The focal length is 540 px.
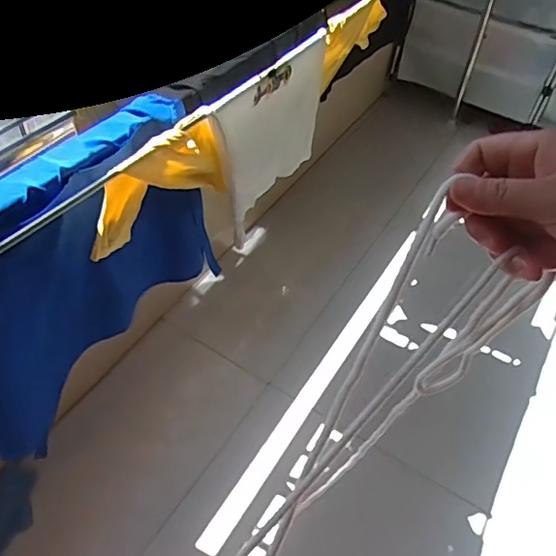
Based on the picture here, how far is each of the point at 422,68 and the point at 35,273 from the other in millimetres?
1930

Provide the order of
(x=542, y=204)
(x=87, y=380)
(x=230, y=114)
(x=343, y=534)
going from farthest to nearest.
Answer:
(x=87, y=380) → (x=343, y=534) → (x=230, y=114) → (x=542, y=204)

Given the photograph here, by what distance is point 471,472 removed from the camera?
1.352 m

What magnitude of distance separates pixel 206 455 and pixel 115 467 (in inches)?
8.89

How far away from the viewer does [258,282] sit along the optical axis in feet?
5.857

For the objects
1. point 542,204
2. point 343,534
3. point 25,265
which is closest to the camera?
point 542,204

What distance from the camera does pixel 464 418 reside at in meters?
1.416

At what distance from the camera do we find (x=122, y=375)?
1475 millimetres

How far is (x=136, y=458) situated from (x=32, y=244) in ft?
2.542

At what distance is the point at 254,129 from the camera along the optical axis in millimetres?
980

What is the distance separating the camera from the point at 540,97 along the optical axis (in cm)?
213.6

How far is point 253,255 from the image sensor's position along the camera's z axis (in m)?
1.807

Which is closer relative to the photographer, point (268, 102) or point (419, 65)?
point (268, 102)

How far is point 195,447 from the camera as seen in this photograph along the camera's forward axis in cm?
140.6

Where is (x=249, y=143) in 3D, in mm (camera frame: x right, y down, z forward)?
(-52, -244, 988)

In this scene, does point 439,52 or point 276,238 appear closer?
point 276,238

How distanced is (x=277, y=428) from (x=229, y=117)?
2.790ft

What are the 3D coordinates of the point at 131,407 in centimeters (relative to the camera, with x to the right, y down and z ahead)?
(-38.6, 34.0, 142.9)

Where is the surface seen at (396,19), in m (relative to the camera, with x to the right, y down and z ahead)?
(0.460, -1.001, 2.108)

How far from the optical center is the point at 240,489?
4.429ft

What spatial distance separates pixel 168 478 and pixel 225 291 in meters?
0.587

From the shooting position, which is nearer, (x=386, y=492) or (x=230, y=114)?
(x=230, y=114)

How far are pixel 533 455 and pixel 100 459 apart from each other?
42.60 inches
